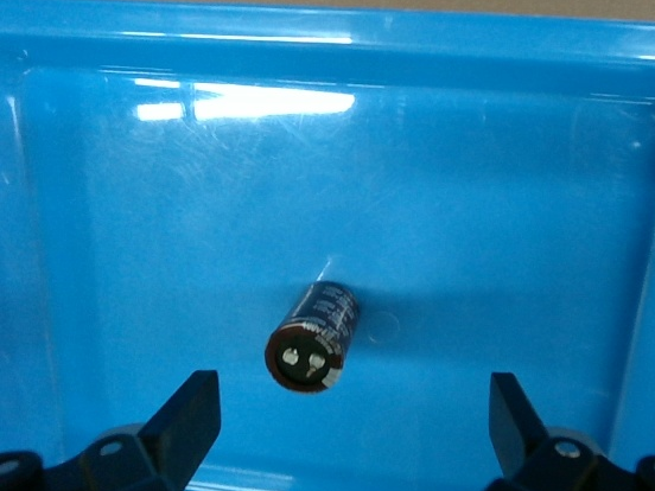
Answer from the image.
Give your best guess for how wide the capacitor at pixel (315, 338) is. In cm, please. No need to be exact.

3

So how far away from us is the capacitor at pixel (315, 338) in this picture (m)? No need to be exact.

0.17

